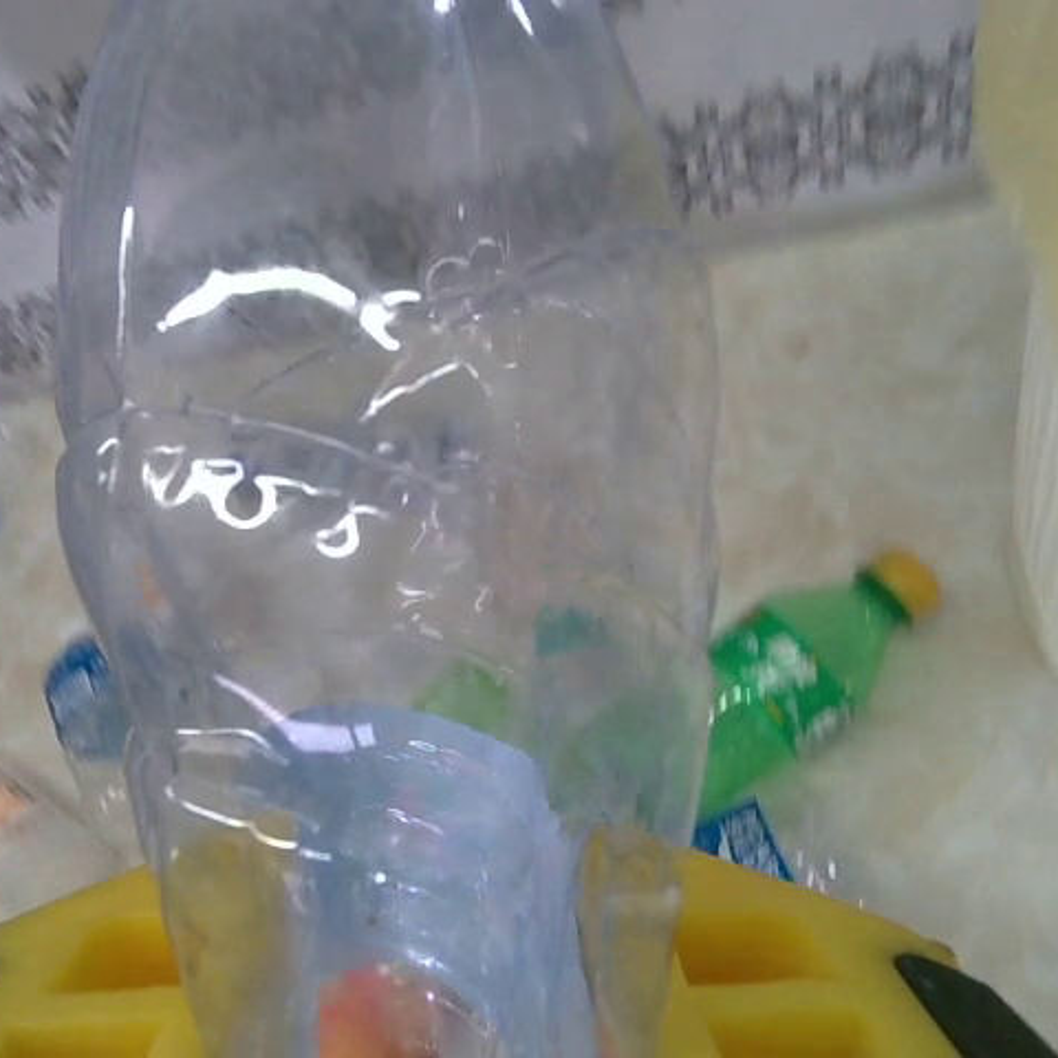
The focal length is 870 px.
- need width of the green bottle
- 58 millimeters
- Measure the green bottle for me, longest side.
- 113 millimeters
